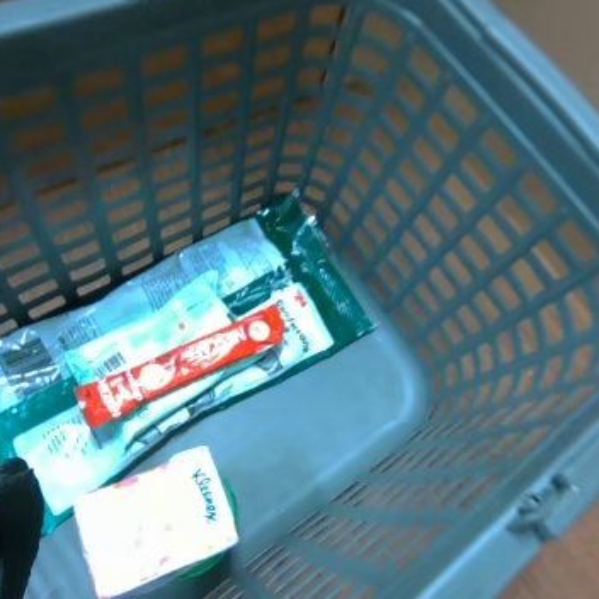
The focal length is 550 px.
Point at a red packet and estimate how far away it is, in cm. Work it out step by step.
Location: (111, 397)
Endpoints: (83, 408), (283, 324)
Apparent span = sqrt((283 - 83)^2 + (408 - 324)^2) = 217 px
Actual span: about 15.0 cm
Depth = focal length * actual span / apparent span = 550 * 15.0 / 217 = 38.0 cm
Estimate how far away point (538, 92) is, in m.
0.288
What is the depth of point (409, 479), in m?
0.325
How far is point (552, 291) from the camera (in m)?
0.326
